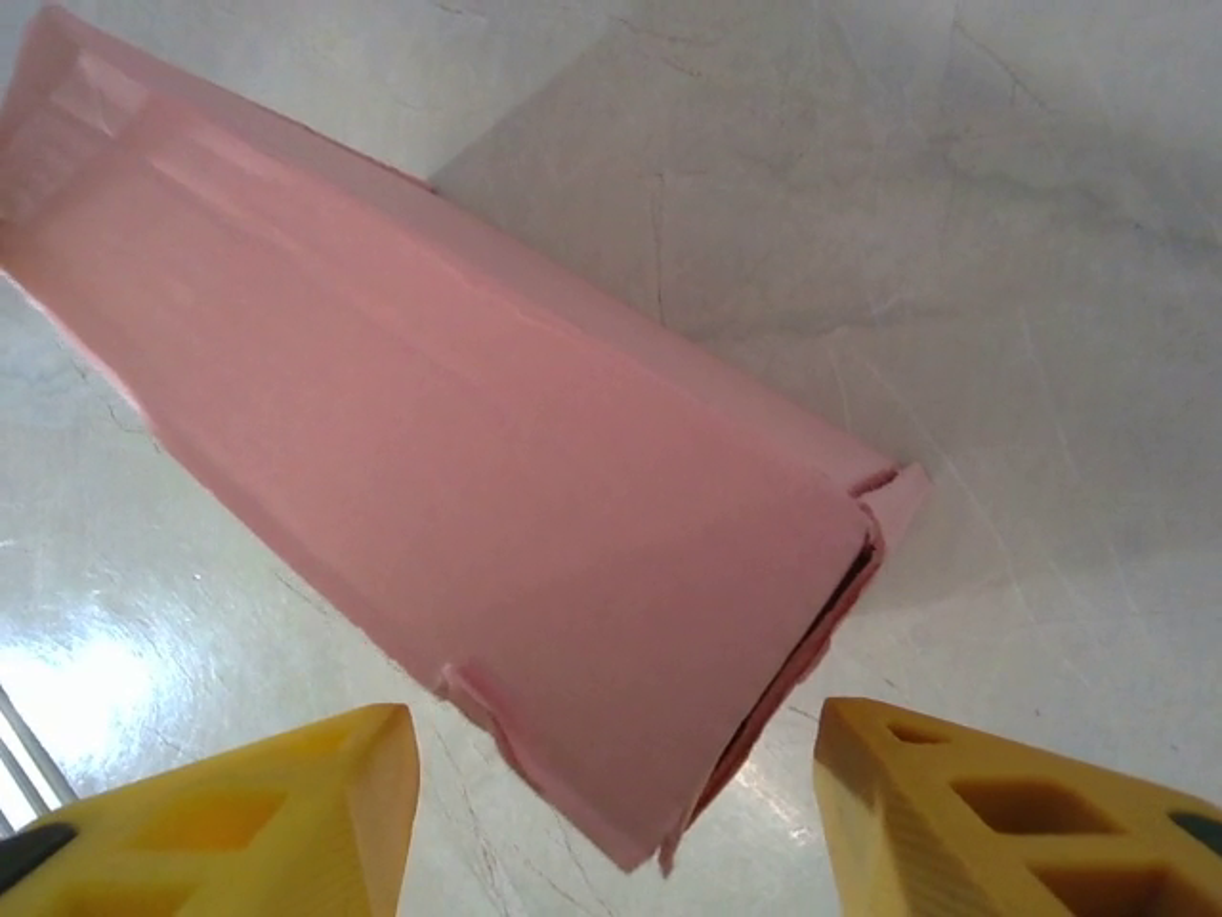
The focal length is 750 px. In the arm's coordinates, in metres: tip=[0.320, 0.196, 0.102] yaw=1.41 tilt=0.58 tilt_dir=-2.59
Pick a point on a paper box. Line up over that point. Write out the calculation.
Paper box: at (440, 440)
Where the gripper would land: (764, 596)
Gap right in the image ≈ -0.017 m
Gap up in the image ≈ 0.038 m
Image right, in the arm's axes = (cos(yaw), sin(yaw)) = (cos(1.41), sin(1.41)) = (0.160, 0.987)
Image up, in the arm's axes = (-sin(yaw), cos(yaw)) = (-0.987, 0.160)
Move = gap right · image right + gap up · image up = -0.017 · (0.160, 0.987) + 0.038 · (-0.987, 0.160) = (-0.040, -0.011) m
Goal = tip + move = (0.320, 0.196) + (-0.040, -0.011) = (0.280, 0.185) m
Length of the move = √((-0.040)² + (-0.011)²) = 0.041 m
Lined up already (within 0.02 m)? 0.041 ≥ 0.02, so no
